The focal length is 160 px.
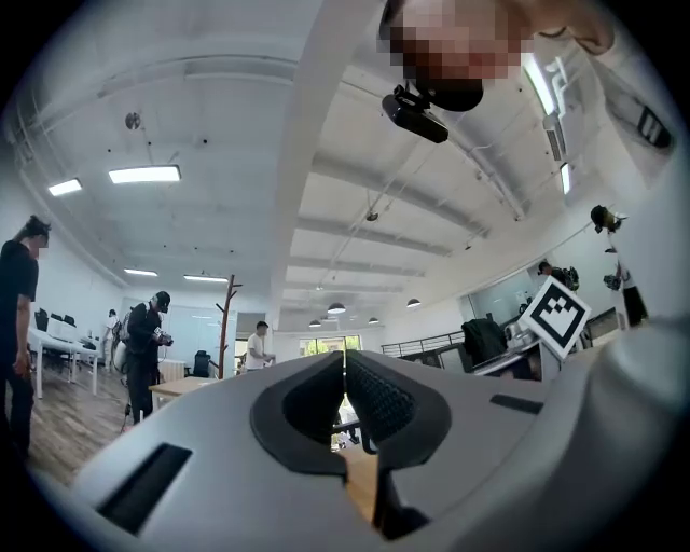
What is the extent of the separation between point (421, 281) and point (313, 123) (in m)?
6.91

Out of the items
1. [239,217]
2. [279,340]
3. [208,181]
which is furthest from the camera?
[279,340]

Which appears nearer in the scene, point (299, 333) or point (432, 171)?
point (432, 171)

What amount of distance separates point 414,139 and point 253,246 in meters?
4.28

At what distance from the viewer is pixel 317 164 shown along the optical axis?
2.29 m

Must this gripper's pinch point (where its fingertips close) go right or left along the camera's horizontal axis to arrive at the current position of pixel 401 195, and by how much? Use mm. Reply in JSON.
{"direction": "right", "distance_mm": 1084}

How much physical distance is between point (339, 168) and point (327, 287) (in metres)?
4.40

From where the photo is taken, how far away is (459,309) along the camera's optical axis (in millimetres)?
5100

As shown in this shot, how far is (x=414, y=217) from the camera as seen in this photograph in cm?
378.8

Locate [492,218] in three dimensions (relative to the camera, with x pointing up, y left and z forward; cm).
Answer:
(161.6, -425.4, 365.0)

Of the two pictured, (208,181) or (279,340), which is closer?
(208,181)

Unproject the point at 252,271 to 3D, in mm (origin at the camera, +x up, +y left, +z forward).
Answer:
(93, 3029, 4949)

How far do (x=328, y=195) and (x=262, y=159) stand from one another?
1372 mm

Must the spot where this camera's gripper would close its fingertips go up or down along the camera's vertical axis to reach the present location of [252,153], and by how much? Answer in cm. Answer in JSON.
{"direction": "up", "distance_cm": 192.0}

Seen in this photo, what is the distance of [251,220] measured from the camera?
10.666ft

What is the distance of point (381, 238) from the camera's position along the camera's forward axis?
14.233 ft

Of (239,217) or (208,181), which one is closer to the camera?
(208,181)

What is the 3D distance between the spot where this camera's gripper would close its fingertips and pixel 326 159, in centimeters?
286.6

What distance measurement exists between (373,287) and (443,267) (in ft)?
9.66

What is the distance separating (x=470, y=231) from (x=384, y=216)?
8.509 feet

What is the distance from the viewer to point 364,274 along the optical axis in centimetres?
594.7

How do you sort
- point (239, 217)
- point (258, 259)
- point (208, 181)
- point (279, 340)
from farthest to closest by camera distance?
point (279, 340)
point (258, 259)
point (239, 217)
point (208, 181)

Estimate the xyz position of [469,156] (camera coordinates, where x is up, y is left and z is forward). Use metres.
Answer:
(1.848, -1.956, 1.867)

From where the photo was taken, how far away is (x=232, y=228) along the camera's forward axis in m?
3.33

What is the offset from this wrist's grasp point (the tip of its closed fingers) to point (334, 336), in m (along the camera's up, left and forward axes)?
(-2.524, 0.433, 6.305)

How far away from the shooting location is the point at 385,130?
73.93 inches

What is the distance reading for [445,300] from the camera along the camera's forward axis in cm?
558.5
